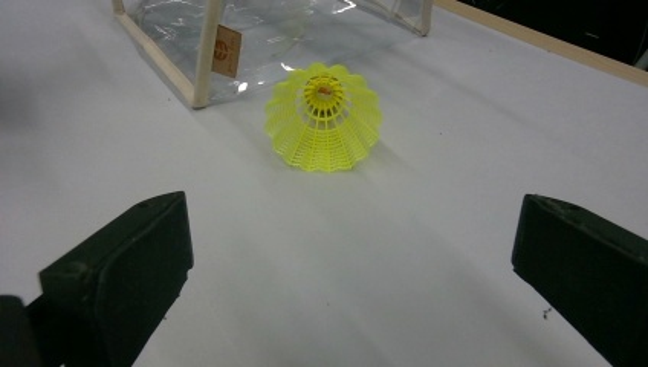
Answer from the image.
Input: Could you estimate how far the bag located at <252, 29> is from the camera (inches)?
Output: About 13.2 in from the camera.
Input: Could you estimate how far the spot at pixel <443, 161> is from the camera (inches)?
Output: About 8.4 in from the camera.
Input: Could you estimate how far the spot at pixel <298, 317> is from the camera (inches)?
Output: About 5.6 in from the camera.
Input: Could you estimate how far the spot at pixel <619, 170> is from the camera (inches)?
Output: About 8.4 in from the camera.
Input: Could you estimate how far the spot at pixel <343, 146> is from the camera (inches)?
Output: About 7.9 in from the camera.
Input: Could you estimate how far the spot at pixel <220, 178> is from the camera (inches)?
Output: About 7.8 in from the camera.
